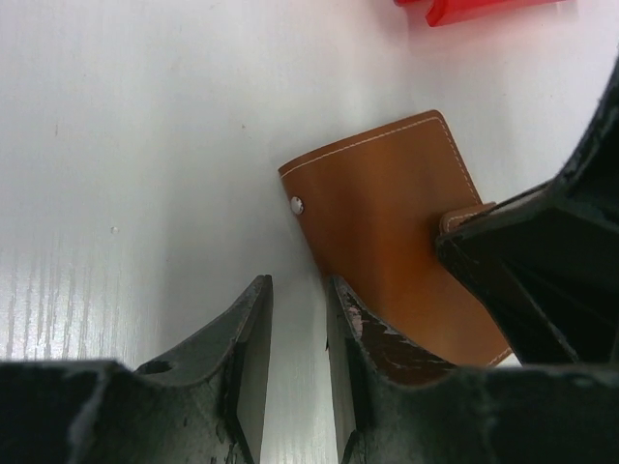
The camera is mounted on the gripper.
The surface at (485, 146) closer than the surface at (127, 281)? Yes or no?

No

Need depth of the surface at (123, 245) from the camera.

13.9 centimeters

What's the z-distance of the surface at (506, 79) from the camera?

21.1 centimeters

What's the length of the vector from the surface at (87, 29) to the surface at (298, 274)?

11.5 centimeters

